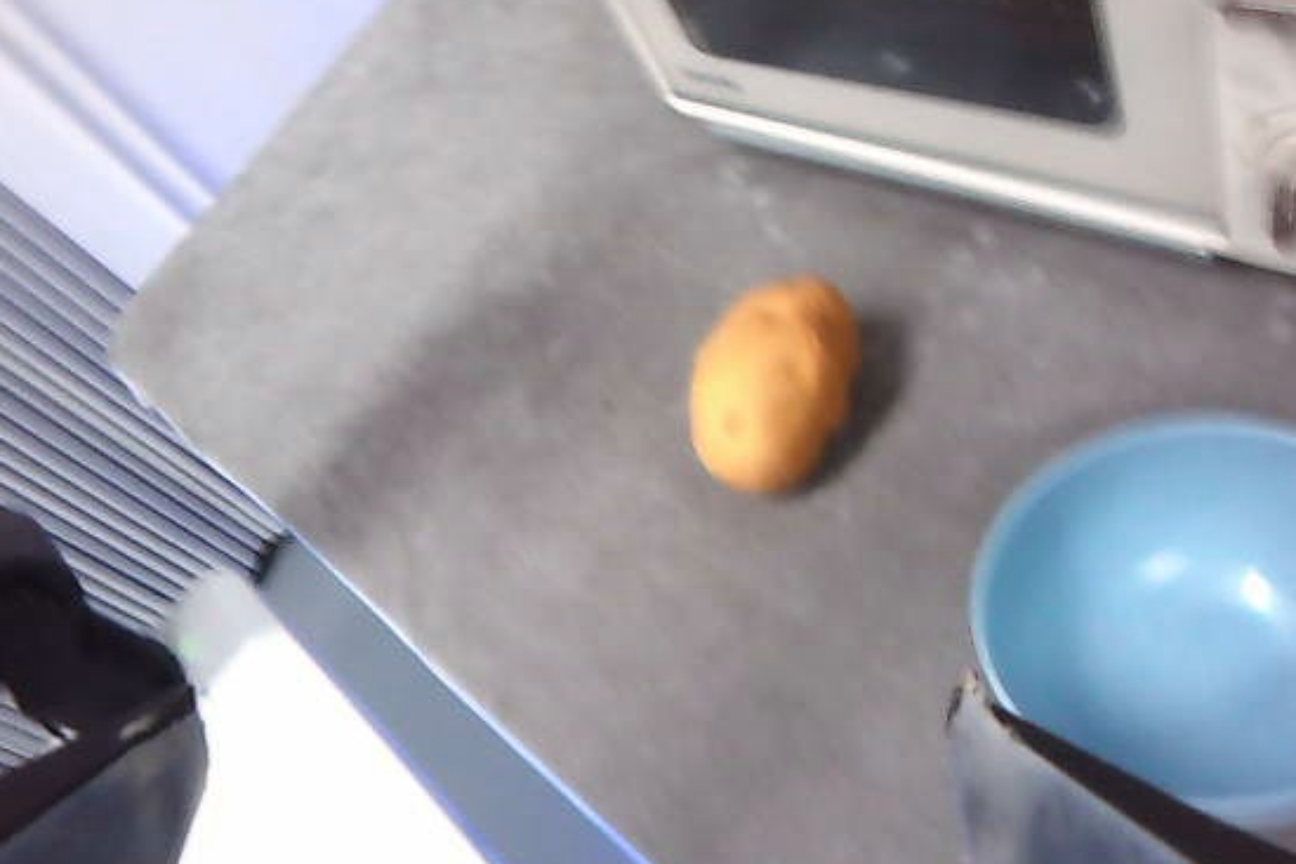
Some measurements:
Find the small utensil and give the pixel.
small utensil not found
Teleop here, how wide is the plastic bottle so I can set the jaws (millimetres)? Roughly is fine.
not in frame
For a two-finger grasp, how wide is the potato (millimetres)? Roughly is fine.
68 mm
